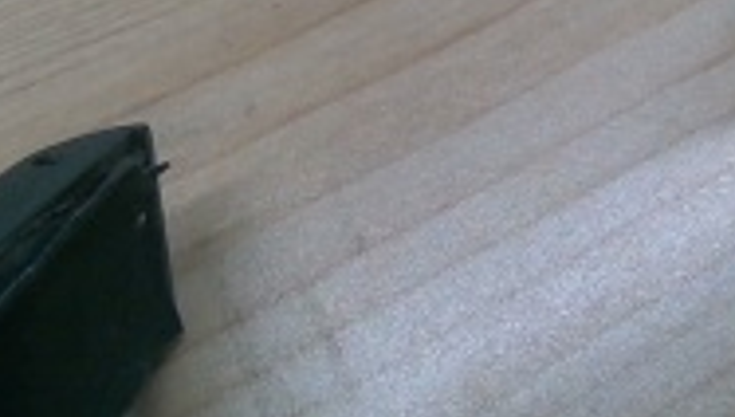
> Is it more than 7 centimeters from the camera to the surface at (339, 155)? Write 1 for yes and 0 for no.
1
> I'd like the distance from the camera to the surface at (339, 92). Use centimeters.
roughly 11.1 centimeters
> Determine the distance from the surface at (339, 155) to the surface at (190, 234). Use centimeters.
roughly 2.0 centimeters
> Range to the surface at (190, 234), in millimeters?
roughly 107 millimeters
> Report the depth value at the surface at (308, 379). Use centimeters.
roughly 9.9 centimeters
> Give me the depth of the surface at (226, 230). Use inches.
roughly 4.2 inches
